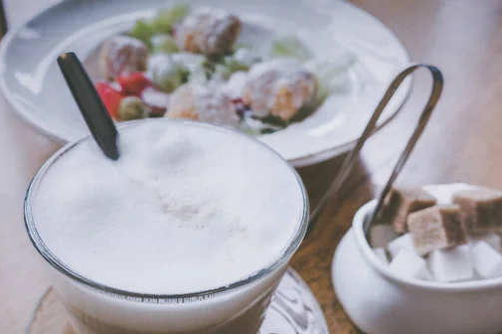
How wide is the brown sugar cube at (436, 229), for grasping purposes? Around 0.016 metres, I'd say.
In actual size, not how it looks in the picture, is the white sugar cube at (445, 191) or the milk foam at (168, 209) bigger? That would be the milk foam.
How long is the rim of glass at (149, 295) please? Around 0.083 metres long.
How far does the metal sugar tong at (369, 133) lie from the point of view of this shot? It's roughly 0.301 metres from the lens.
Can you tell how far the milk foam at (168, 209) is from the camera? Somewhere near 0.261 metres.
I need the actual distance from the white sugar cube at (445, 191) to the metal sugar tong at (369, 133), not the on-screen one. ~0.053 metres
